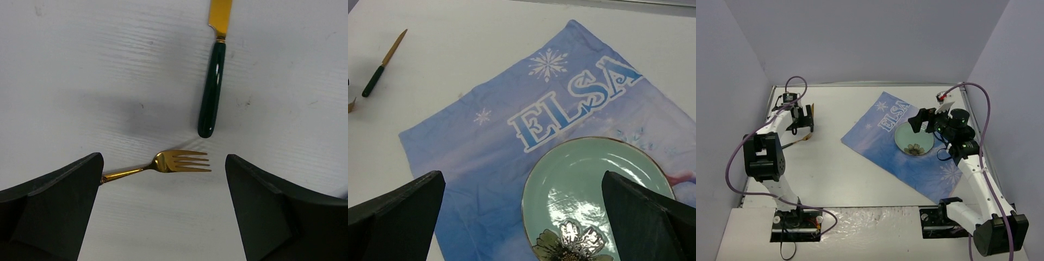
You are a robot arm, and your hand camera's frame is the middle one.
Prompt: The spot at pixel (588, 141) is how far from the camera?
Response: 38.5 cm

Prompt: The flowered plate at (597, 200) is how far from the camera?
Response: 35.7 cm

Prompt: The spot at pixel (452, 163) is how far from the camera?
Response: 44.3 cm

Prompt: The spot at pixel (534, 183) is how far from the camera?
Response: 37.9 cm

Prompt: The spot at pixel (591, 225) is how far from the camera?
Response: 34.5 cm

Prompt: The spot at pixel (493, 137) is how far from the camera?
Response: 44.4 cm

